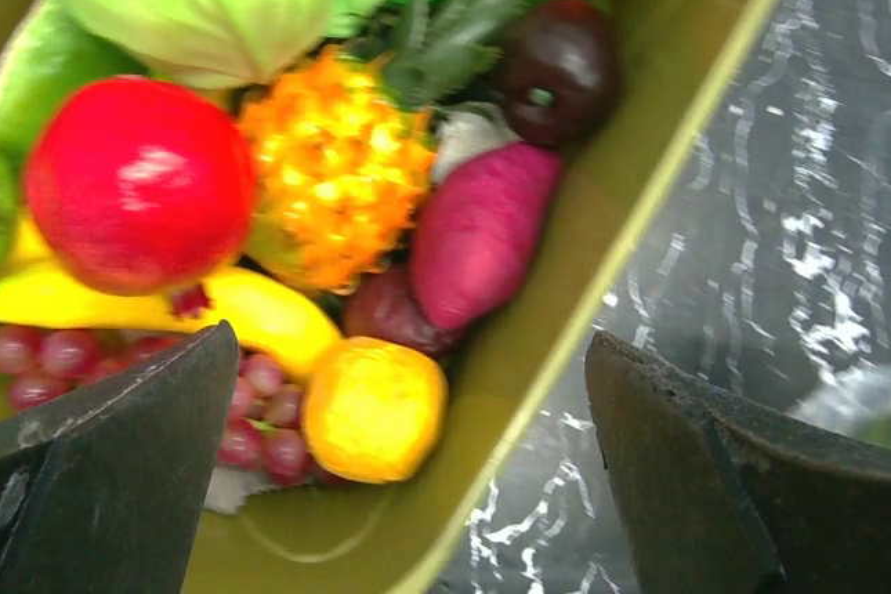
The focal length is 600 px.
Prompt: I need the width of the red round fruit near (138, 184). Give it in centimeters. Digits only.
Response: 7

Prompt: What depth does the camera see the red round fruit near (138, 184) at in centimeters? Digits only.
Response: 17

